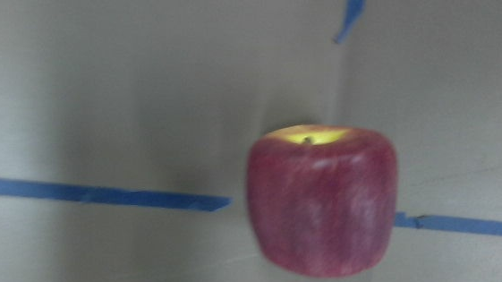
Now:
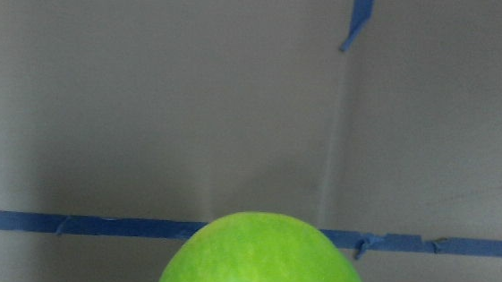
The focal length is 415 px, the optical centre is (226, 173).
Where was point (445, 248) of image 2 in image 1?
[426, 224]
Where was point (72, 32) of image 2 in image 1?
[99, 22]
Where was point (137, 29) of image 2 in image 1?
[158, 21]
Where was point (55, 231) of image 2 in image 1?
[80, 200]
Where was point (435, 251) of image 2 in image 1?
[417, 226]
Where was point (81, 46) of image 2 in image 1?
[108, 35]
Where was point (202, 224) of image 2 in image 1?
[215, 197]
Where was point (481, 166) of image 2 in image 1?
[462, 153]
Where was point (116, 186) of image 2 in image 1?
[137, 162]
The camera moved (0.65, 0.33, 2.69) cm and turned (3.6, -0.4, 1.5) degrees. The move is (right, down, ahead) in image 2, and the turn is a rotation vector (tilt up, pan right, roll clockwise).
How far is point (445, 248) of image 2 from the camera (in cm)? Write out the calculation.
Match in image 1: (426, 224)
Lens distortion: small
Corrected for the turn = (426, 224) rotated by (-3.6, 0.4, -1.5) degrees = (433, 246)
Disparity in x = 433 - 445 = -12 px
Pixels from centre = 433 - 226 = 207 px
Depth = (focal length * move right - pixels from centre * move ahead) / disparity = (415 * 0.65 - 207 * 2.69) / (-12) = (269.75 - 556.83) / (-12) = -287.08 / (-12) = 23.9 cm
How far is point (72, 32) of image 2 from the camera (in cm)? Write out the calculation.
Match in image 1: (99, 22)
Lens distortion: small
Corrected for the turn = (99, 22) rotated by (-3.6, 0.4, -1.5) degrees = (101, 54)
Disparity in x = 101 - 72 = 29 px
Pixels from centre = 101 - 226 = -125 px
Depth = (focal length * move right - pixels from centre * move ahead) / disparity = (415 * 0.65 - (-125) * 2.69) / 29 = (269.75 - (-336.25)) / 29 = 606 / 29 = 20.9 cm
